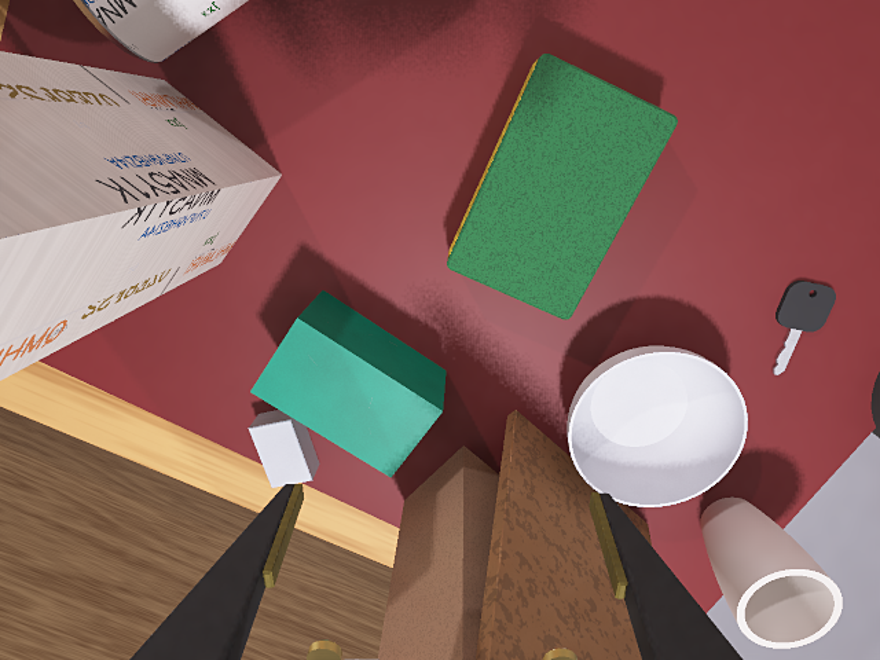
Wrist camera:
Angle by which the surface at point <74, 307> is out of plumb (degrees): 0 degrees
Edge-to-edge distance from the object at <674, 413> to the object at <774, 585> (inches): 1.3 in
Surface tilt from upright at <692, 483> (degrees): 9 degrees
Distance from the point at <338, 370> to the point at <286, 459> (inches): 3.3 in
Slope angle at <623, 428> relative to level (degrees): 0 degrees
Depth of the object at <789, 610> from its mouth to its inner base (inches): 2.5 in
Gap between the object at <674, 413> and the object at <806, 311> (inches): 1.4 in
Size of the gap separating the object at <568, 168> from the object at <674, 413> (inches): 1.2 in
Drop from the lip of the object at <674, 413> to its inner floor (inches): 1.2 in
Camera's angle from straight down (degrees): 19 degrees
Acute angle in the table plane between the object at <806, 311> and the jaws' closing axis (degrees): 79 degrees
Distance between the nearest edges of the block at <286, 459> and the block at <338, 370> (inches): 0.8 in
